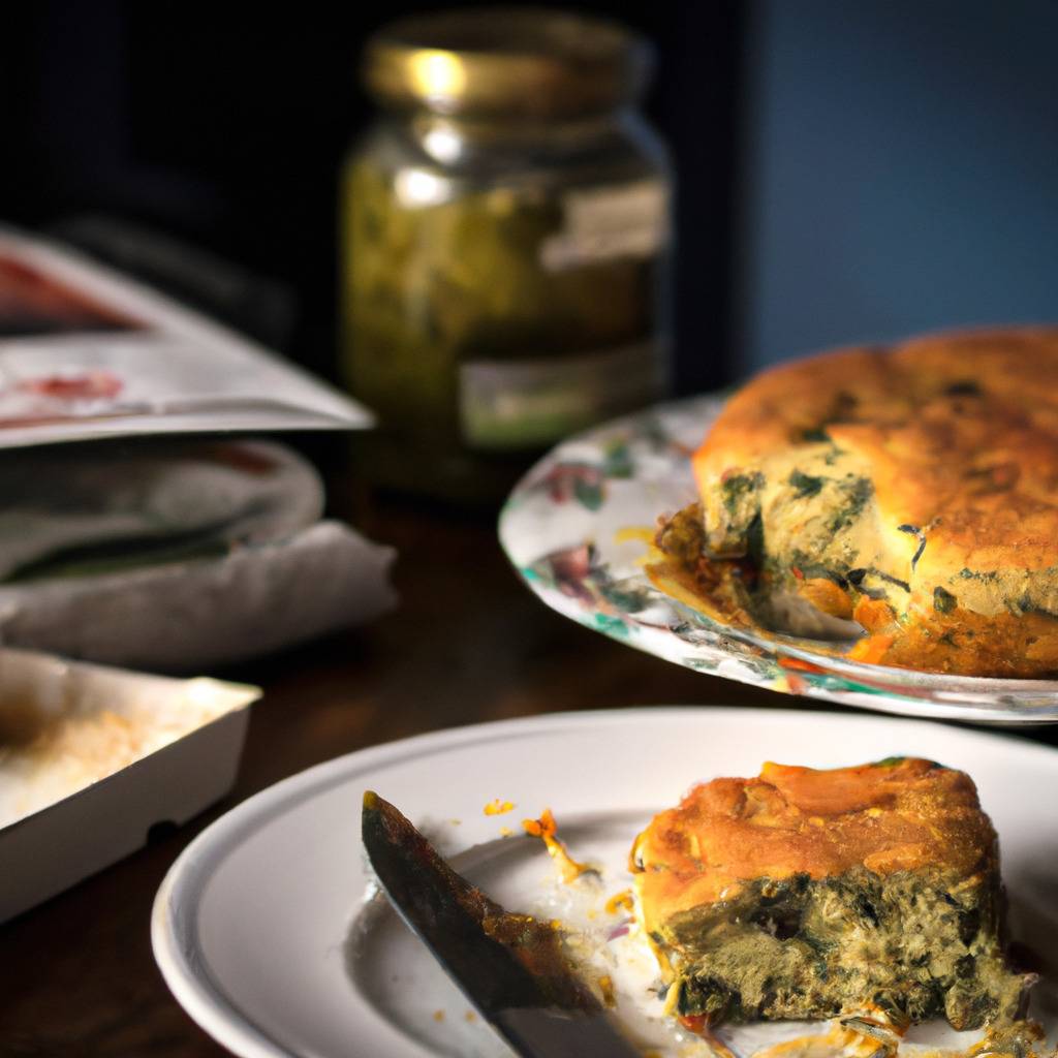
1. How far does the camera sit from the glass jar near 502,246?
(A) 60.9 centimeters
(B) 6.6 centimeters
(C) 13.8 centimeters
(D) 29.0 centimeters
A
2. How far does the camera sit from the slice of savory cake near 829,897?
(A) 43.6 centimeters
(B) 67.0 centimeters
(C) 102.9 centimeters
A
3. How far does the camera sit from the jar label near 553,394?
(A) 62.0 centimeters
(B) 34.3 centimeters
A
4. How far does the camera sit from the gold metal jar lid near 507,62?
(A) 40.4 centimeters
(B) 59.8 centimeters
B
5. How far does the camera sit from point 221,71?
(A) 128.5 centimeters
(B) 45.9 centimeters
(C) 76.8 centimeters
C
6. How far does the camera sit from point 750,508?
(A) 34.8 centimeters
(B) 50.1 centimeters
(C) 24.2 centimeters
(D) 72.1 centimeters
B
